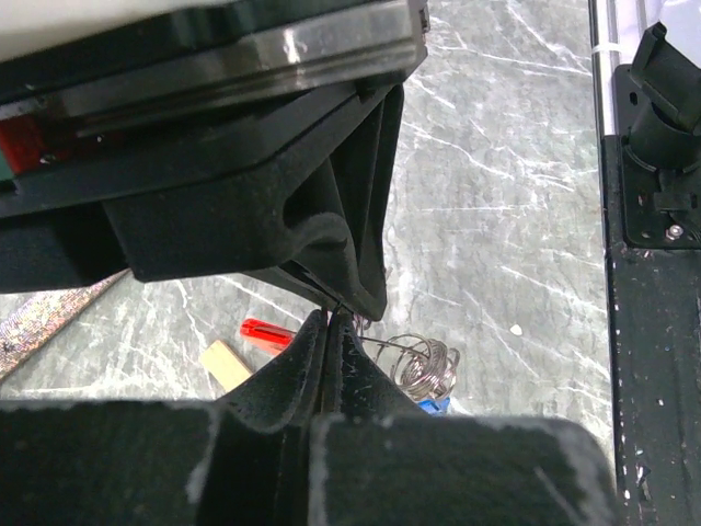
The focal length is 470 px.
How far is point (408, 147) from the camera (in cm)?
48.8
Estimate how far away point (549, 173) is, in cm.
45.0
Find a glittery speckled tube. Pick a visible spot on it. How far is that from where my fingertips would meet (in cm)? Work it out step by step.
Where the fingertips would meet: at (333, 321), depth ~ 14.9 cm
Glittery speckled tube: at (35, 322), depth ~ 44.3 cm
Ahead = object depth - fingertip depth = 44.3 - 14.9 = 29.4 cm
Right of the fingertips ~ -29.3 cm
Down from the fingertips ~ 3.6 cm
Total distance = sqrt(ahead**2 + right**2 + down**2) = sqrt(29.4**2 + (-29.3)**2 + 3.6**2) = 41.7 cm
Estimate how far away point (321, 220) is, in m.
0.07
